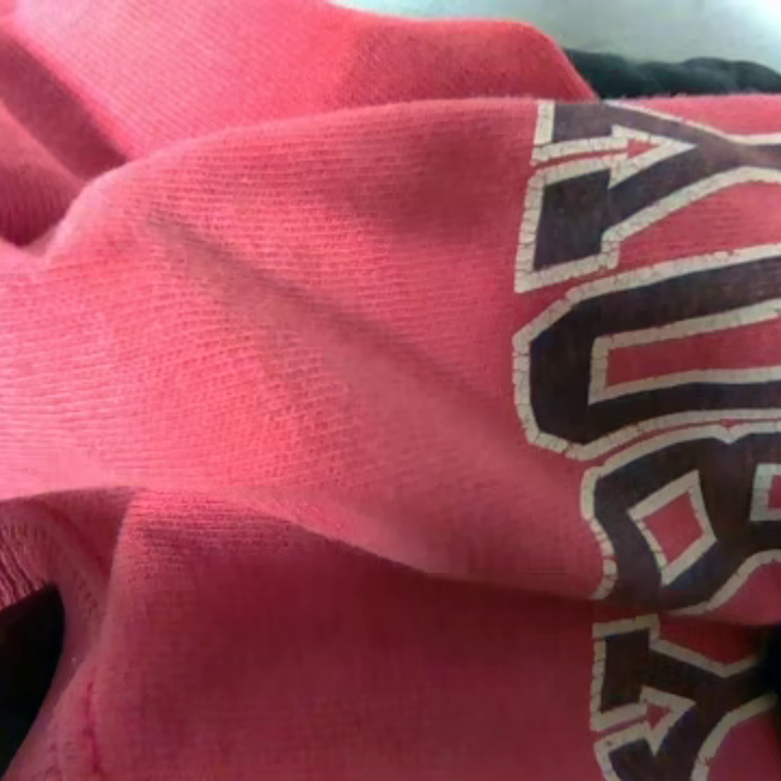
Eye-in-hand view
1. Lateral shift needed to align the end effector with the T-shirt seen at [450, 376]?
0.3 cm to the right.
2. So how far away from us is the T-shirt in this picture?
7.3 cm.
